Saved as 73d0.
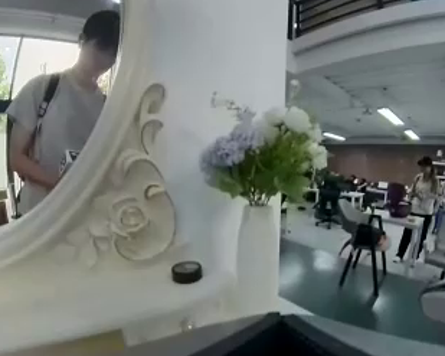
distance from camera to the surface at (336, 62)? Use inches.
91.5 inches.
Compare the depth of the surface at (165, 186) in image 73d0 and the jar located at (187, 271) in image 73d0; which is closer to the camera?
The jar located at (187, 271) in image 73d0.
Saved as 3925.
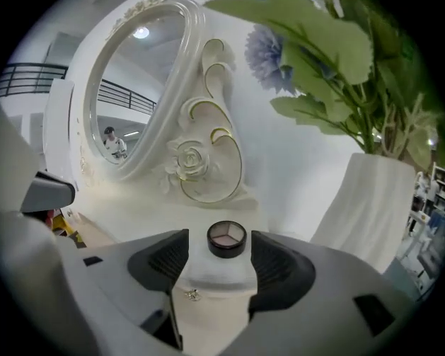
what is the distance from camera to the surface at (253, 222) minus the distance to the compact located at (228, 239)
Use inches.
2.2 inches.
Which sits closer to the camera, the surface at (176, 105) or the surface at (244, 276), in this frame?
The surface at (244, 276).
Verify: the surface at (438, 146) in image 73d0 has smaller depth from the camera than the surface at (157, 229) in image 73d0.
No.
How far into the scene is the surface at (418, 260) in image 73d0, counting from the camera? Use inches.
82.9 inches.
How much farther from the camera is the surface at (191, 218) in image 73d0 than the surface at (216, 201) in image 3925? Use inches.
10.7 inches.
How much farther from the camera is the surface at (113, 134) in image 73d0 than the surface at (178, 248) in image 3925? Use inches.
10.6 inches.
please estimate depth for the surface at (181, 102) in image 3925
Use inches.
5.9 inches.
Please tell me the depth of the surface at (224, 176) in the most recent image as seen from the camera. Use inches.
7.0 inches.
